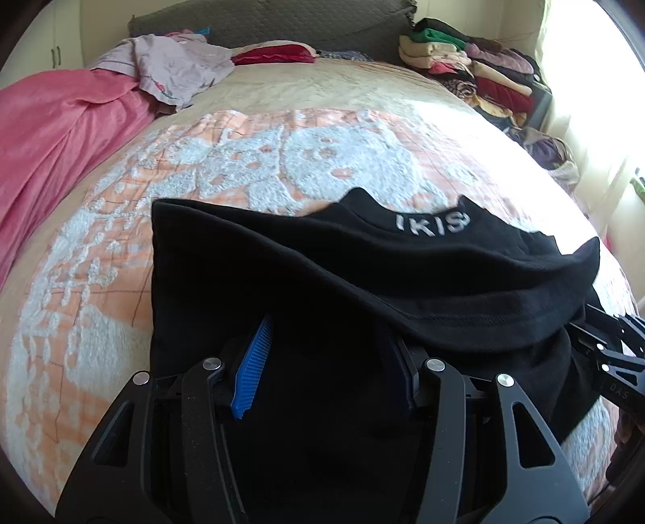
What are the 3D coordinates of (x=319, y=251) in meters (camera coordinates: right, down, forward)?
(-0.001, -0.003, 0.143)

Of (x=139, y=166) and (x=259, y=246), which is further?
(x=139, y=166)

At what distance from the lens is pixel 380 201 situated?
251 millimetres

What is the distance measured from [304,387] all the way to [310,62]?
133.3 cm

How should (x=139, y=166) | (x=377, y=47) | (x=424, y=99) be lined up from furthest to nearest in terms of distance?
1. (x=377, y=47)
2. (x=424, y=99)
3. (x=139, y=166)

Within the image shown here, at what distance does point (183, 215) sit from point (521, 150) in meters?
0.779

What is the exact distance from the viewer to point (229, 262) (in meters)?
0.129

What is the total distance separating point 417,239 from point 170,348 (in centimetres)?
20.0

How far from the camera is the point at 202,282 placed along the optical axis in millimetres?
136

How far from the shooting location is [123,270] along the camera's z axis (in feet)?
0.555

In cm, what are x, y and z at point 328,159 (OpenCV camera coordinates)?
(0.8, -12.2, 29.6)

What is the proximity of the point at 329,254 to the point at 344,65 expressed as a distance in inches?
48.09

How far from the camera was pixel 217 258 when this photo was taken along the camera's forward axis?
0.130 m

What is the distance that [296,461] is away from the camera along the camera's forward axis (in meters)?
0.095

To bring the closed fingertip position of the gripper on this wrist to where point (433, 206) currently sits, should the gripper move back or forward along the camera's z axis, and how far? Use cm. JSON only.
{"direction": "forward", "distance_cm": 12.5}

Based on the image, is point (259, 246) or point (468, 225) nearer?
point (259, 246)

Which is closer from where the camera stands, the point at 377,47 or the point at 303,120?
the point at 303,120

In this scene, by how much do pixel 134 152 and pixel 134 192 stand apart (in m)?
0.160

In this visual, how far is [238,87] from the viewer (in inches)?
23.47

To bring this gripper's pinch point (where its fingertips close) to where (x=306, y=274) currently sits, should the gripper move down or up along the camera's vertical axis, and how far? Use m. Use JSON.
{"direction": "up", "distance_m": 0.027}

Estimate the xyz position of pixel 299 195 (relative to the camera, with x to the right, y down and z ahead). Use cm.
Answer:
(-2.3, -6.2, 24.5)

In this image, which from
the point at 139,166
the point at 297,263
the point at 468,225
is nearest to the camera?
the point at 297,263

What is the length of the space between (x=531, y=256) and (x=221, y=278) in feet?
0.968

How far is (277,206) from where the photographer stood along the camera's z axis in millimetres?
232

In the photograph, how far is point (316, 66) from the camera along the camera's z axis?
88.0cm

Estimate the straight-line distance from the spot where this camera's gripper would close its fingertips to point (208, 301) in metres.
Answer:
0.068

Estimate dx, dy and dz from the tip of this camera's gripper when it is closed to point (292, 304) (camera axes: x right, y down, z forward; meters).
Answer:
(-0.016, -0.009, 0.001)
